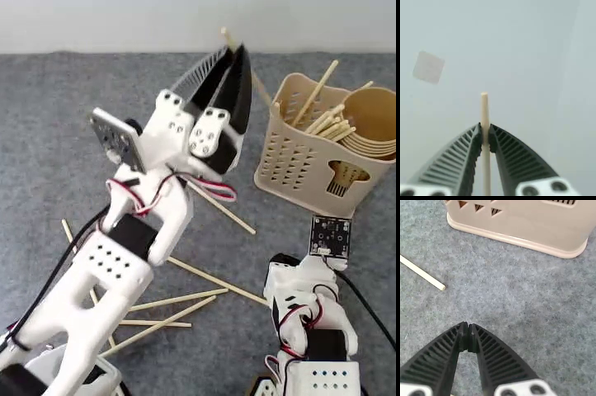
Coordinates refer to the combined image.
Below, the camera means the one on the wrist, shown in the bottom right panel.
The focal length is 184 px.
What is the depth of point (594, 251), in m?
0.17
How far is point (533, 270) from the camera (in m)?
0.17
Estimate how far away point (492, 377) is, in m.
0.08
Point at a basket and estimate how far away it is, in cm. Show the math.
Position in the image: (519, 222)
Edge pixels: (457, 229), (593, 229)
Apparent size = 593 - 457 = 136 px
Actual size ≈ 12.7 cm
Distance = focal length * actual size / apparent size = 184 * 12.7 / 136 = 17.2 cm
